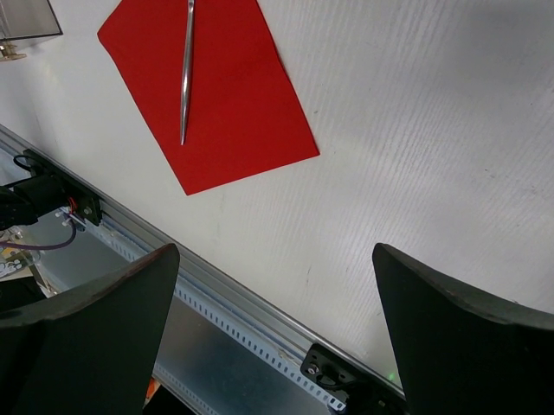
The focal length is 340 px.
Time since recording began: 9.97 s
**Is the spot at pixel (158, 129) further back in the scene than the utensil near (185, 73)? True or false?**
true

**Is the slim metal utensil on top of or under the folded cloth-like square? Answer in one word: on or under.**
On

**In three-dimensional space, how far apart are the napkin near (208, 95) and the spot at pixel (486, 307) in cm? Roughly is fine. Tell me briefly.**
Somewhere around 30 cm.

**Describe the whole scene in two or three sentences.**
A red napkin lies on a white wood-grain table, with a slim silver utensil resting on it. Metal rails run along the table's edge at the lower left, with a black device and some cables nearby. Two dark gripper fingers reach in from the bottom corners.

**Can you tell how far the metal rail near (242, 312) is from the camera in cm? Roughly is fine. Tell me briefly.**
Roughly 48 cm from the viewpoint.

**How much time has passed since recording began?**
9.97 seconds have passed since recording began.

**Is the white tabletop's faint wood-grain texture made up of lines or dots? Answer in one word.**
Lines

